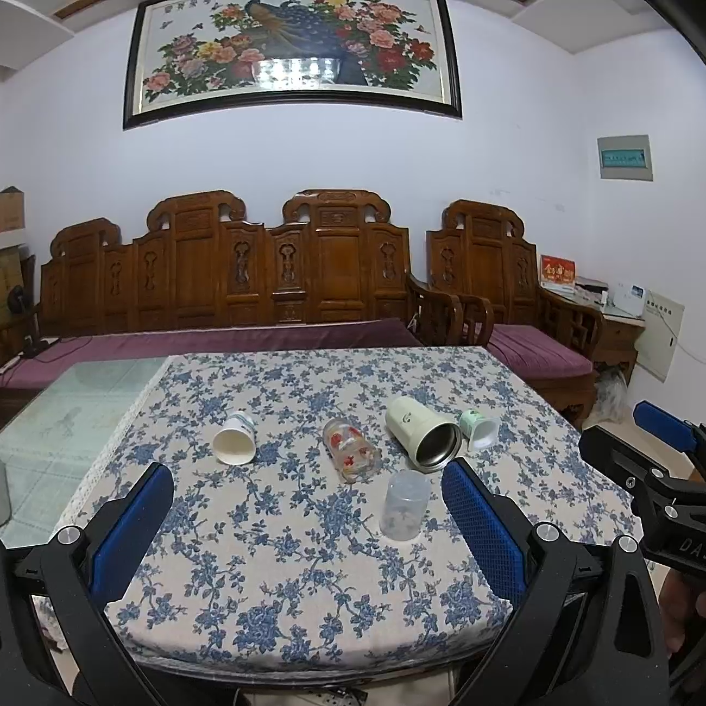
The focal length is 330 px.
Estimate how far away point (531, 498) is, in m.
0.415
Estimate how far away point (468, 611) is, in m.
0.273
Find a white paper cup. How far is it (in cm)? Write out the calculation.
Position in the image: (234, 440)
Opposite edges: (234, 410), (234, 465)
Apparent span = 465 - 410 = 55 px
True span ≈ 9.4 cm
Distance = focal length · true span / apparent span = 330 · 9.4 / 55 = 56.4 cm
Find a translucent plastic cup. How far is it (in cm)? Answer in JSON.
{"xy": [407, 498], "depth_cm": 35.6}
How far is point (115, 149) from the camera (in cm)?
130.6
